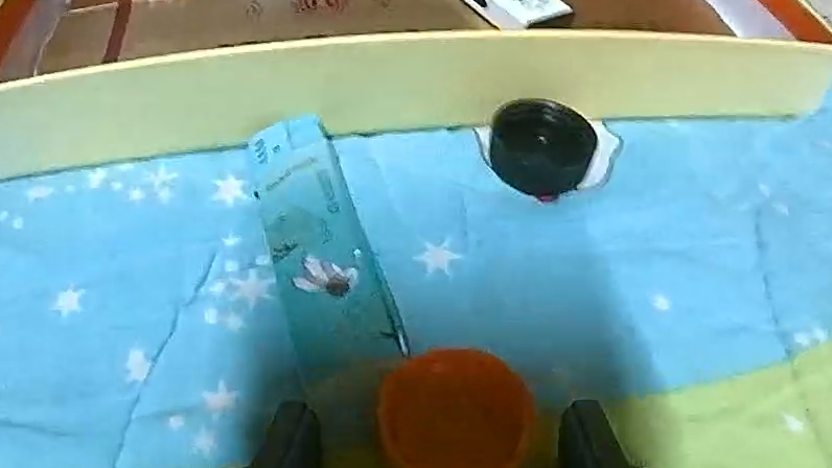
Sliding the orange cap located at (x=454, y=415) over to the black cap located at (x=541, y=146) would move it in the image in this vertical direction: up.
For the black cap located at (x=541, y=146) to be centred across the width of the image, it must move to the left.
